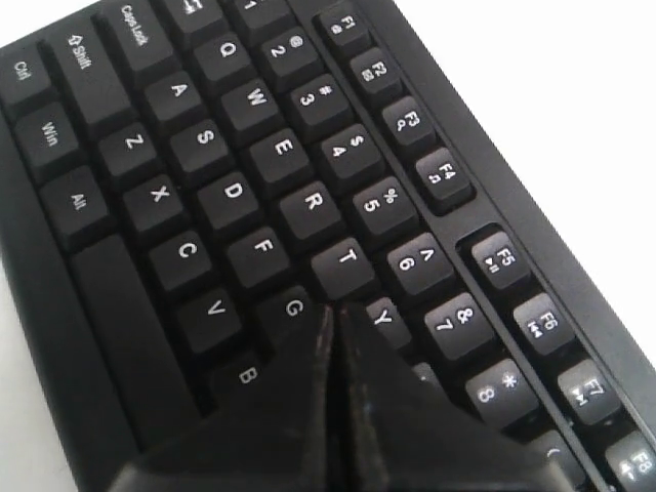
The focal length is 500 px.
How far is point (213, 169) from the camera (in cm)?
14.8
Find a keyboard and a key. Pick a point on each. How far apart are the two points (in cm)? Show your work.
Keyboard: pixel (227, 166), depth ≈ 14.8 cm
Key: pixel (76, 207), depth ≈ 14.6 cm
Gap in the image plane ≈ 4.4 cm
Depth gap = 14.8 − 14.6 = 0.2 cm
Distance = √(gap in the image plane² + depth gap²) = √(4.4² + 0.2²) = 4.4 cm
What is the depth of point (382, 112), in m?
0.148
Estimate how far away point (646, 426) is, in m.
0.124
